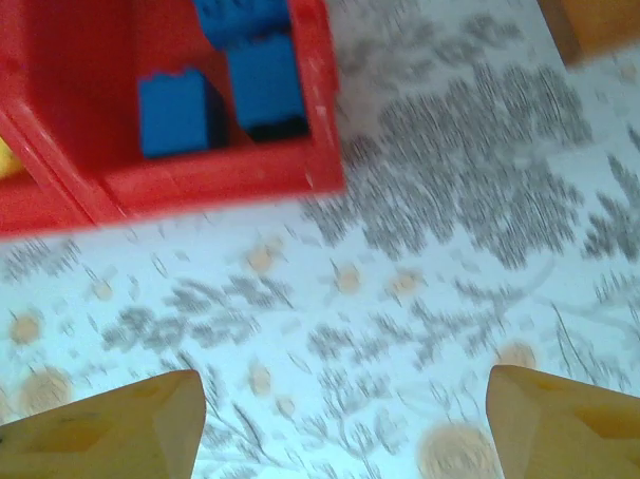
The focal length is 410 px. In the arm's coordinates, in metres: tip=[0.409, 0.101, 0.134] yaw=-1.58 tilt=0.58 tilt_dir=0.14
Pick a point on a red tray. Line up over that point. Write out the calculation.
Red tray: pixel (78, 37)
Where the gripper would land: (366, 331)
Error right in the picture ≈ -0.124 m
Error up in the picture ≈ 0.138 m
Picture right, in the arm's axes = (cos(yaw), sin(yaw)) = (cos(-1.58), sin(-1.58)) = (-0.009, -1.000)
Picture up, in the arm's axes = (-sin(yaw), cos(yaw)) = (1.000, -0.009)
Move = error right * picture right + error up * picture up = -0.124 * (-0.009, -1.000) + 0.138 * (1.000, -0.009) = (0.139, 0.123) m
Goal = tip + move = (0.409, 0.101) + (0.139, 0.123) = (0.548, 0.224) m
Distance to move = sqrt(0.139^2 + 0.123^2) = 0.186 m
Lined up to begin with (within 0.02 m)? 0.186 >= 0.02, so no
